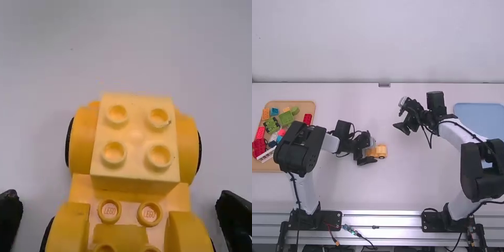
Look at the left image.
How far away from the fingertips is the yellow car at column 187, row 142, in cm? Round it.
4 cm
